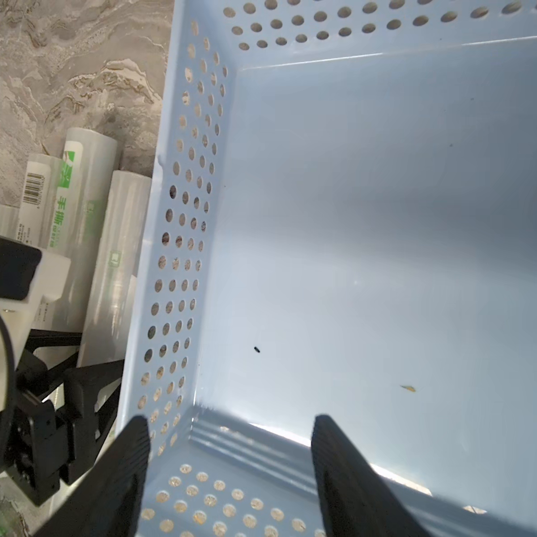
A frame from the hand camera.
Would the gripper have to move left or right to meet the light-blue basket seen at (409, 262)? From what I can see, right.
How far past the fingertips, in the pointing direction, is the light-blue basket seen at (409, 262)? 12.0 centimeters.
